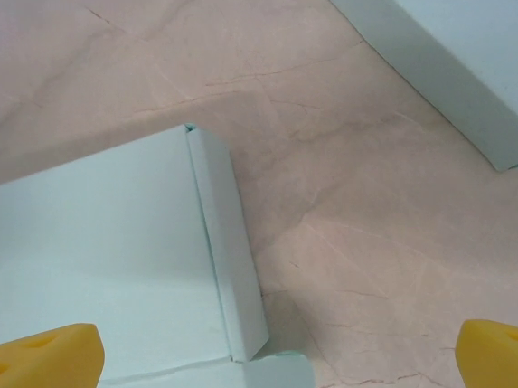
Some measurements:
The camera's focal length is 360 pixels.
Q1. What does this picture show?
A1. Pale blue-green, box-like objects rest on a pinkish-beige marbled surface, with yellow gripper fingertips at the lower left and right edges.

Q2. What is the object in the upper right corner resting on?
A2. A marbled surface

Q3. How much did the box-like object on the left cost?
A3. The photo can't tell its price.

Q4. How far away along the pointing direction is the point at pixel [228, 250] from the gripper fingertips?
A4. 5.9 centimeters.

